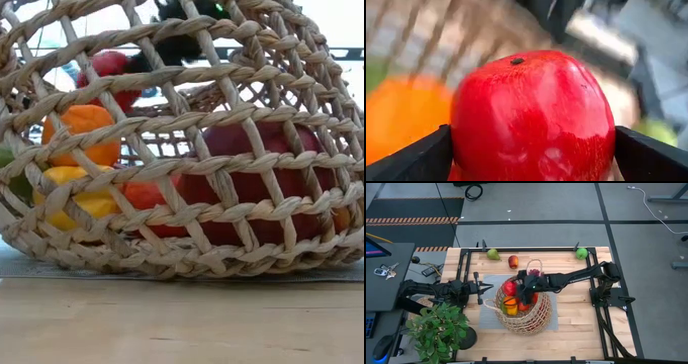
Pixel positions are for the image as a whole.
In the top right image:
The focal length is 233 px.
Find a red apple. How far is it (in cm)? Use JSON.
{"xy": [533, 133], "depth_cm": 8.0}
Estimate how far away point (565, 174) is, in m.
0.082
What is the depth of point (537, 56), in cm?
10.1
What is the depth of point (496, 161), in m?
0.083
